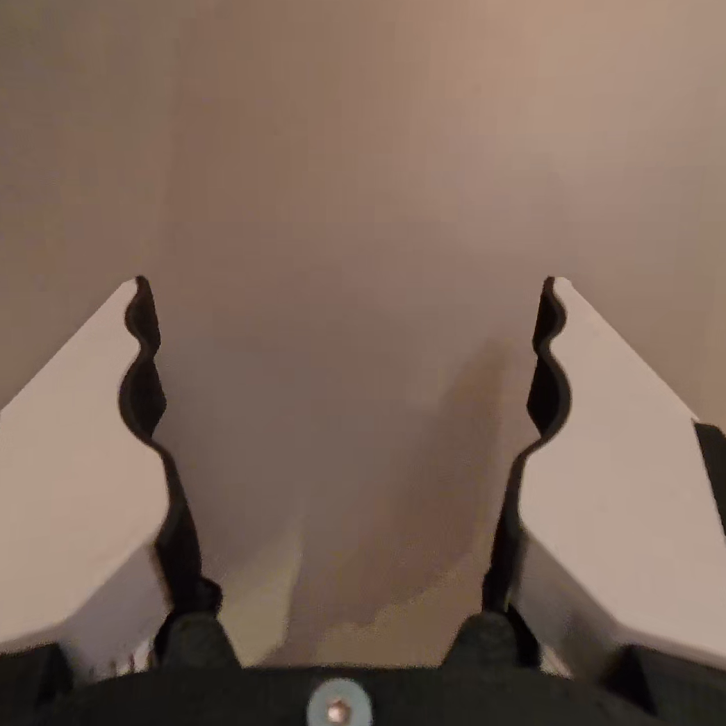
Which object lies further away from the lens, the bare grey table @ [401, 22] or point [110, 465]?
the bare grey table @ [401, 22]

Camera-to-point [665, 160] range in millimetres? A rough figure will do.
about 175mm

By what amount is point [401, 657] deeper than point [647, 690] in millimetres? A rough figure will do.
about 118mm

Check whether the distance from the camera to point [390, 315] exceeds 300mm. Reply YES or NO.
NO

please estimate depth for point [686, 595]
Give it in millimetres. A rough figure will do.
about 66mm

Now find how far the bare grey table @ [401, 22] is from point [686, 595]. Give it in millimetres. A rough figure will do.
about 184mm

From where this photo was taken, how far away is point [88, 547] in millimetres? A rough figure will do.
about 68mm

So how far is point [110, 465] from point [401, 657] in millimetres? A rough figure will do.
about 132mm

